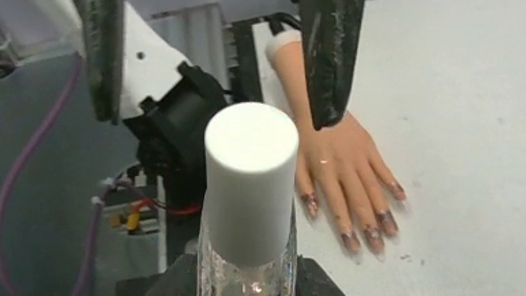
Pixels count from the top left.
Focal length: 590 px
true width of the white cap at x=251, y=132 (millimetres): 14
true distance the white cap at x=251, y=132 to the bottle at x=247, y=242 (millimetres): 22
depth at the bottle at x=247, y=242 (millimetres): 106
